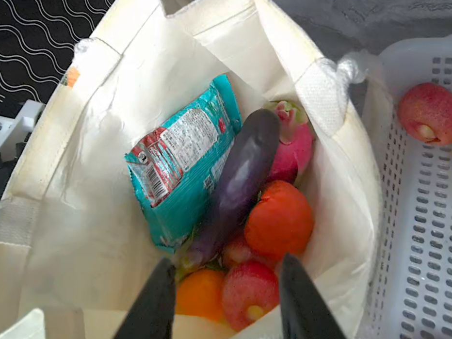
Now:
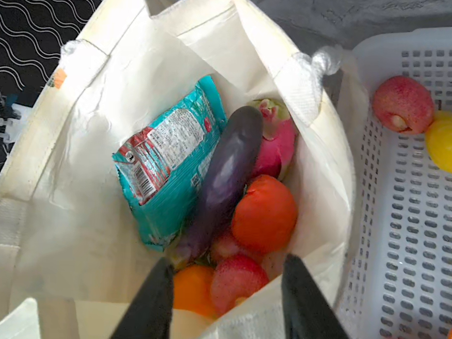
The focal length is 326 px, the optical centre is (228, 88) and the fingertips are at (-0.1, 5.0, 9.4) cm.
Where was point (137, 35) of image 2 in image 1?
[151, 35]
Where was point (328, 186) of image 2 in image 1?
[349, 199]
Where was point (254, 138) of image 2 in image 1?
[271, 143]
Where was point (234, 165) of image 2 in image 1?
[249, 170]
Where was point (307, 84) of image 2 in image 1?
[331, 93]
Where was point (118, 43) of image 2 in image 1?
[132, 42]
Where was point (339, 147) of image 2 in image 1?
[364, 162]
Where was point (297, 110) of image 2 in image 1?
[318, 118]
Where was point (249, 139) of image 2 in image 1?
[266, 144]
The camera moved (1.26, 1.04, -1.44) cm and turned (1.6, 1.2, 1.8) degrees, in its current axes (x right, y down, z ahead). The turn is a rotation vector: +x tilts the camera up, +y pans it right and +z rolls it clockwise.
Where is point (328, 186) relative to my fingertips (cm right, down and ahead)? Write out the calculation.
Match in image 1: (349, 199)
Lens distortion: small
Without the rotation = (349, 199) rotated by (-1.6, -1.2, -1.8) degrees = (346, 205)
Disparity in y = 205 − 186 = 19 px
Pixels from centre = 205 − 88 = 117 px
Depth = (focal length × move down − pixels from centre × move ahead) ÷ disparity = (326 × 1.04 − 117 × (-1.44)) ÷ 19 = (339.04 − (-168.48)) ÷ 19 = 507.52 ÷ 19 = 26.7 cm
Right of the camera ≈ 8.2 cm
Down from the camera ≈ 7.5 cm
From the fingertips = (right, down, depth) − fingertips = (8.2, 7.5, 26.7) − (-0.1, 5.0, 9.4) = (8.3, 2.5, 17.3) cm
Between the fingers? no
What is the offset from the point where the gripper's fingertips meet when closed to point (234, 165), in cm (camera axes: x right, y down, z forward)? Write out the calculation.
Match in image 1: (249, 170)
Lens distortion: small
Without the rotation = (249, 170) rotated by (-1.6, -1.2, -1.8) degrees = (245, 179)
Disparity in y = 179 − 165 = 14 px
Pixels from centre = 179 − 88 = 91 px
Depth = (focal length × move down − pixels from centre × move ahead) ÷ disparity = (326 × 1.04 − 91 × (-1.44)) ÷ 14 = (339.04 − (-131.04)) ÷ 14 = 470.08 ÷ 14 = 33.6 cm
Right of the camera ≈ 0.6 cm
Down from the camera ≈ 7.4 cm
From the fingertips = (right, down, depth) − fingertips = (0.6, 7.4, 33.6) − (-0.1, 5.0, 9.4) = (0.7, 2.4, 24.2) cm
Between the fingers? no
